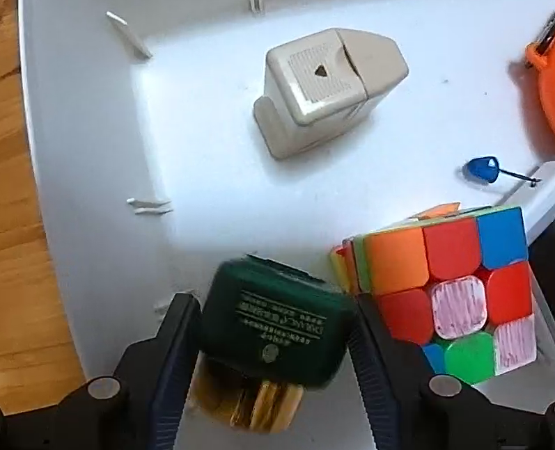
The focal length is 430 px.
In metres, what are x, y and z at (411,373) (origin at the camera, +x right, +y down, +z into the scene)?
(0.028, 0.032, 0.084)

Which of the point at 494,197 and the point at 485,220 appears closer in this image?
the point at 485,220

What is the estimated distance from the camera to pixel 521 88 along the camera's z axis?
6.81 inches

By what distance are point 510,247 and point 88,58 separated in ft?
0.487

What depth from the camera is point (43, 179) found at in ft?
0.285

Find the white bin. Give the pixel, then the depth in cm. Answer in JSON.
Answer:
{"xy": [74, 122], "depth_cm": 10.8}

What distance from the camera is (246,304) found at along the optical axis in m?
0.096

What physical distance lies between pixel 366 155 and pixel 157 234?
0.293ft

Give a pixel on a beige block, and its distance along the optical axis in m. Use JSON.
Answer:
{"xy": [329, 90], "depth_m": 0.113}

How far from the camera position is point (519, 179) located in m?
0.173

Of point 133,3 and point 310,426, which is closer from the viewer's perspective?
point 133,3

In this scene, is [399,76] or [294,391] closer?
[294,391]

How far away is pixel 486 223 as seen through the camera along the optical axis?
120 mm

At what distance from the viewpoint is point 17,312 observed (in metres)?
0.171

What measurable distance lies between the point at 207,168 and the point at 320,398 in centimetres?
10.8

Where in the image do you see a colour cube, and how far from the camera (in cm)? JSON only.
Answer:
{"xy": [450, 288], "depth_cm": 11.9}

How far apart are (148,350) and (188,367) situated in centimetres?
1.2

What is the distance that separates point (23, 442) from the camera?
6.5 centimetres

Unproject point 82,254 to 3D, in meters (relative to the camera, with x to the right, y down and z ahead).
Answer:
(-0.048, 0.008, 0.098)

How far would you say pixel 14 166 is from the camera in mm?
171

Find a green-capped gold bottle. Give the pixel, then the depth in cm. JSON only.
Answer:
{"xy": [269, 330], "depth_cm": 9.5}
